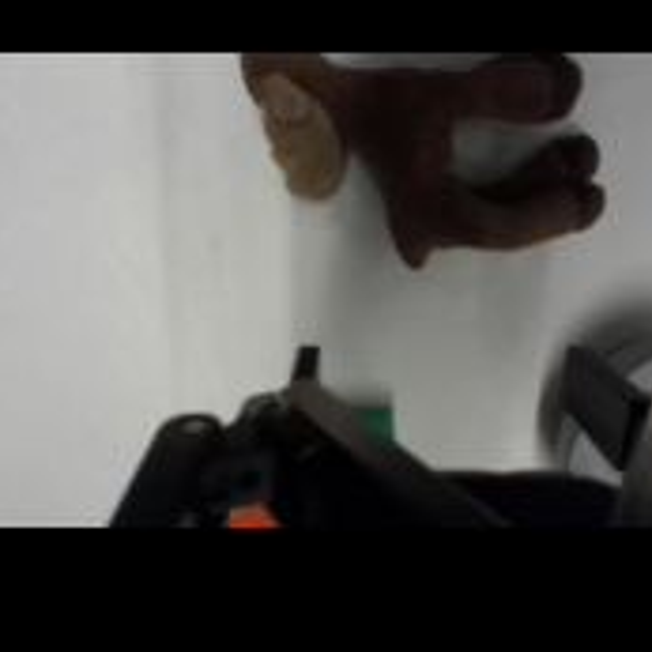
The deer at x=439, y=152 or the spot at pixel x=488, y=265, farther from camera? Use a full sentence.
Depth comparison of the deer at x=439, y=152 and the spot at pixel x=488, y=265: the farther is the spot at pixel x=488, y=265.
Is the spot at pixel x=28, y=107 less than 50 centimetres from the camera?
Yes
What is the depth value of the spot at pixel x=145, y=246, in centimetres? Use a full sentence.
The spot at pixel x=145, y=246 is at a depth of 31.0 centimetres.
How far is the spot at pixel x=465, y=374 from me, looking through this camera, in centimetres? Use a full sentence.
The camera is separated from the spot at pixel x=465, y=374 by 31.3 centimetres.
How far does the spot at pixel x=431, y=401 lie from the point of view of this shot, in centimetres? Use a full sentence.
Along the camera's viewing axis, the spot at pixel x=431, y=401 is 32.1 centimetres out.
